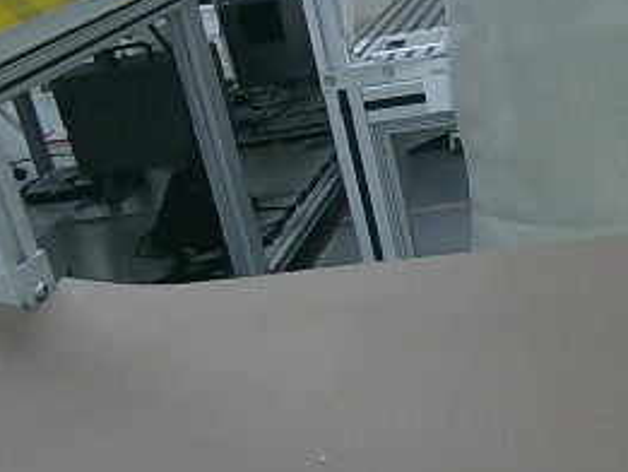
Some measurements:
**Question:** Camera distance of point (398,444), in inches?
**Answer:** Around 15.0 in.

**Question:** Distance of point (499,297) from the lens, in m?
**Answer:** Around 0.468 m.

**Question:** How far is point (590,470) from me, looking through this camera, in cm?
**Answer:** Around 33.5 cm.

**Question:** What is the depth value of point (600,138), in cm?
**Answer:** Around 104.7 cm.

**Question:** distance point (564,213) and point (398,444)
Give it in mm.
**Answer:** Around 744 mm.

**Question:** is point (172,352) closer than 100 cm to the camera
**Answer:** Yep.

